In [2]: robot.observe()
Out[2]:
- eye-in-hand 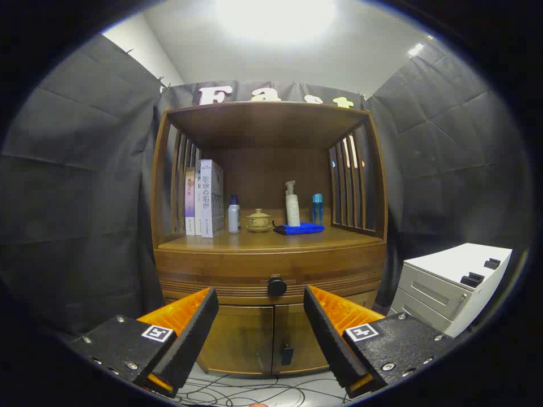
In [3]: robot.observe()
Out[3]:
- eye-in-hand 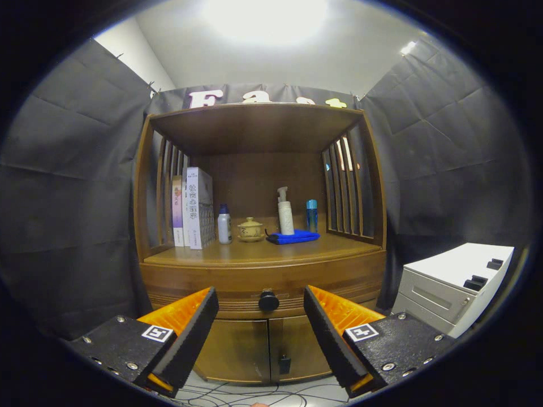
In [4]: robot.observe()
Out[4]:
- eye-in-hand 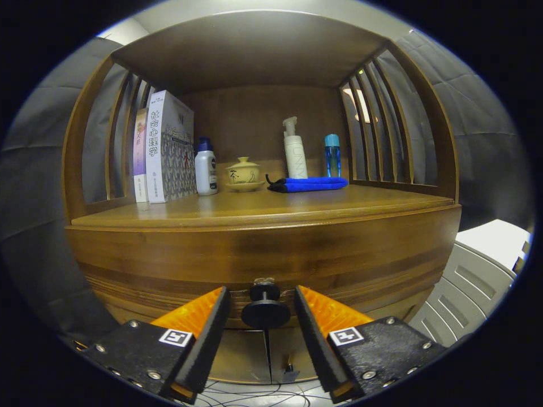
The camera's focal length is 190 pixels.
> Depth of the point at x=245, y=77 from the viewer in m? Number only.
0.392
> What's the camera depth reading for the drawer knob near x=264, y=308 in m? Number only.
0.110
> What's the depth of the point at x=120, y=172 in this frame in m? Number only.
0.252
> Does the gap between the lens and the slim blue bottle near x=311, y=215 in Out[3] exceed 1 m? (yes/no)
No
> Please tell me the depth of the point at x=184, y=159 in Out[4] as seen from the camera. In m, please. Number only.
0.358
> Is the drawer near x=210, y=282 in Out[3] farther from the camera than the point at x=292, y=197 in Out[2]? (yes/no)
No
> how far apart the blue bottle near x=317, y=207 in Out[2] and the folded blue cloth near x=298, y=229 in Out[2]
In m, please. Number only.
0.136
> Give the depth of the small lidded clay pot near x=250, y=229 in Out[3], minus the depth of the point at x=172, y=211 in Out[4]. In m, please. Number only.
0.357
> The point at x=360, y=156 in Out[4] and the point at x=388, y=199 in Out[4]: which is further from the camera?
point at x=360, y=156 in Out[4]
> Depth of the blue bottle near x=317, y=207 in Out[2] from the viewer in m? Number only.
0.625
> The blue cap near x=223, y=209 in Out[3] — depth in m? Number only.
0.536
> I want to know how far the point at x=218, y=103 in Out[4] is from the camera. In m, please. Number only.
0.441
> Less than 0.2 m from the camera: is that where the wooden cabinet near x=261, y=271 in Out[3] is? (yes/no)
No
